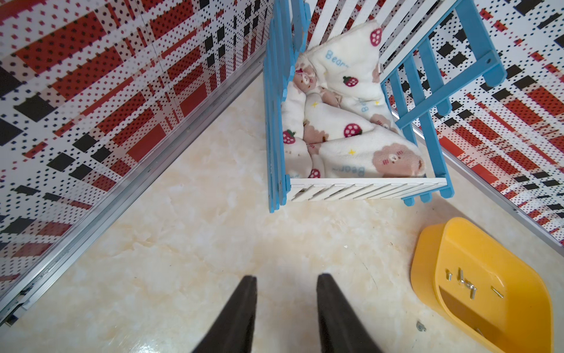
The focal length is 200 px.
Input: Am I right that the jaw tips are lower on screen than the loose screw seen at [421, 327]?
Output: no
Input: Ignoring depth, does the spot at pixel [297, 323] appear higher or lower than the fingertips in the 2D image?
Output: lower
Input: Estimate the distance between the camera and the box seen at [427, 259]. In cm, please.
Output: 34.3
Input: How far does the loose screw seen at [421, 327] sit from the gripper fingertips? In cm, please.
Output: 40.8
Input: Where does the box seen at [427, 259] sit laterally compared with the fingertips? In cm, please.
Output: right: 24.7
